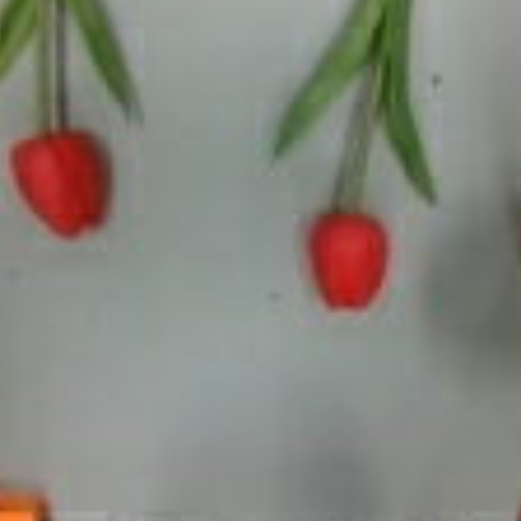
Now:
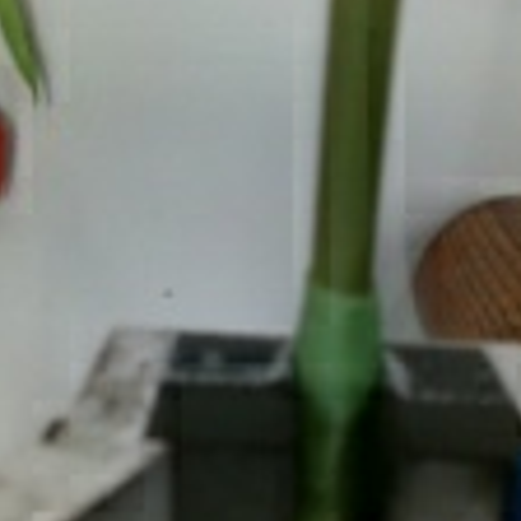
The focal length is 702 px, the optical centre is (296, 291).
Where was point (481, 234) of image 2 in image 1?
out of view
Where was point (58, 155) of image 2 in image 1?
[153, 175]
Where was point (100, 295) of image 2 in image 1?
[207, 308]
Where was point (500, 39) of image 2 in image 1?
out of view
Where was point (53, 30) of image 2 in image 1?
[138, 50]
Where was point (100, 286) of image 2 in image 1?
[206, 299]
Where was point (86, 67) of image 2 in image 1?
[172, 82]
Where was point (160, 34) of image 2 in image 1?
[242, 38]
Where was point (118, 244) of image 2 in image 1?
[220, 254]
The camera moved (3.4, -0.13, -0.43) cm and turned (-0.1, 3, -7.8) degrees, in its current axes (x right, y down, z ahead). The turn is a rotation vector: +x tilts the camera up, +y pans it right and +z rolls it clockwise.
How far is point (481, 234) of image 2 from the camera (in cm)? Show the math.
Match in image 1: out of view, so can't triangulate
Depth by eye ≈ 29.7 cm
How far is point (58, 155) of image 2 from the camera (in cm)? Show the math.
Match in image 1: (153, 175)
Lens distortion: small
With the camera's turn undone = (153, 175) rotated by (0.1, -3, 7.8) degrees = (132, 151)
Shift in x = 132 − 58 = 74 px
Pixels from centre = 132 − 296 = -164 px
Depth = (focal length × move right − pixels from centre × move ahead) ÷ shift = (702 × 3.4 − (-164) × (-0.43)) ÷ 74 = (2386.8 − 70.52) ÷ 74 = 2316.28 ÷ 74 = 31.3 cm
